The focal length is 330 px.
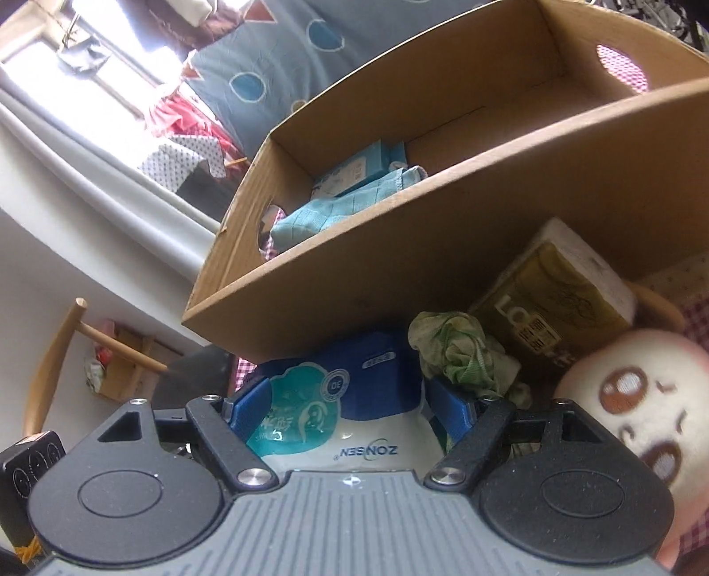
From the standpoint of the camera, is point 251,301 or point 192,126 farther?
point 192,126

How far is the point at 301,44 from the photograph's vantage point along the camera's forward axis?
1272 millimetres

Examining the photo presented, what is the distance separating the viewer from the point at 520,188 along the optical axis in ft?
0.361

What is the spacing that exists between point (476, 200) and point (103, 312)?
138.0 cm

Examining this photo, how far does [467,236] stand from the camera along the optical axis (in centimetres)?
13.2

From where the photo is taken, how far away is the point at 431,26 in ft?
3.655

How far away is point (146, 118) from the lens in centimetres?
158.7

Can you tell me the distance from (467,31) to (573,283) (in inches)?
12.12

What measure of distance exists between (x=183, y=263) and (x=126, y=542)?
1.142m

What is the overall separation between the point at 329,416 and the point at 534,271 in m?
0.107

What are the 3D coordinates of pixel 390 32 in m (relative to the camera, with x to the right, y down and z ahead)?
(0.182, -1.282, 1.177)

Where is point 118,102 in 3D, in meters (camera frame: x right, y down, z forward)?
(-1.623, -1.396, 1.554)

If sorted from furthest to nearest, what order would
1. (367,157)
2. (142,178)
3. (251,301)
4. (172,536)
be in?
1. (142,178)
2. (367,157)
3. (251,301)
4. (172,536)

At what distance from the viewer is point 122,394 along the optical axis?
3.284ft

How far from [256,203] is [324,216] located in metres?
0.071

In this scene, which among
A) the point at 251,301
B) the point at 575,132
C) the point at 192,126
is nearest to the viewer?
the point at 575,132

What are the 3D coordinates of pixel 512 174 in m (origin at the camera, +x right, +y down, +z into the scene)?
(0.059, -0.047, 0.106)

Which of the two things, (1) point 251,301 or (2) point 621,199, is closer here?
(2) point 621,199

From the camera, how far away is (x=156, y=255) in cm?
98.9

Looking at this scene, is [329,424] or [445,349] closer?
[445,349]

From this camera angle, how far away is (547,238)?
0.107 metres

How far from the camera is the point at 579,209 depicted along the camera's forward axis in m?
0.111

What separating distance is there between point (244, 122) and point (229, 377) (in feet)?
5.670
